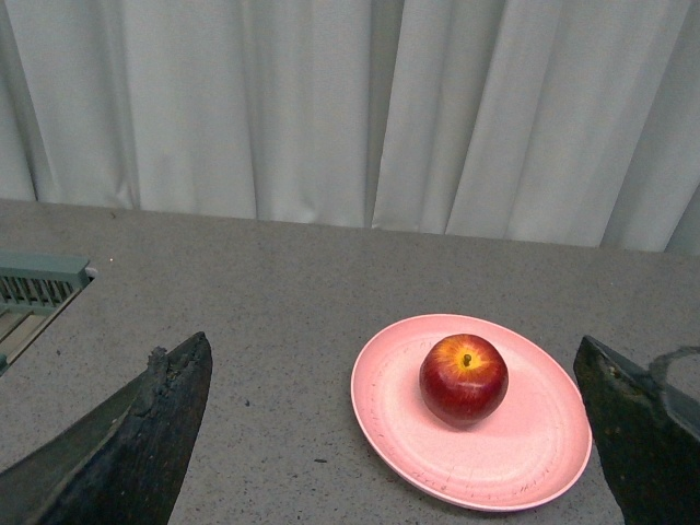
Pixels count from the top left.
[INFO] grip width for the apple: 8.2 cm.
